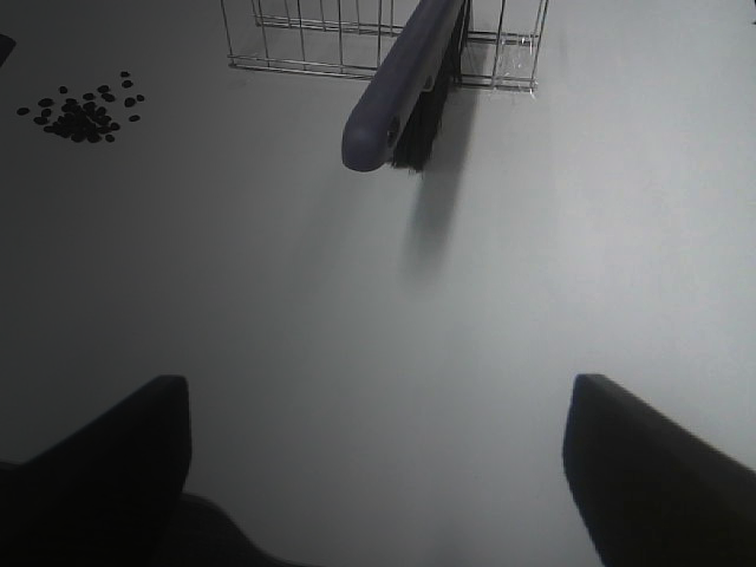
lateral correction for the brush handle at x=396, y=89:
right
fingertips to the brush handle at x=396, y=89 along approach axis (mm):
261
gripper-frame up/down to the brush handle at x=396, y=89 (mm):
up: 44
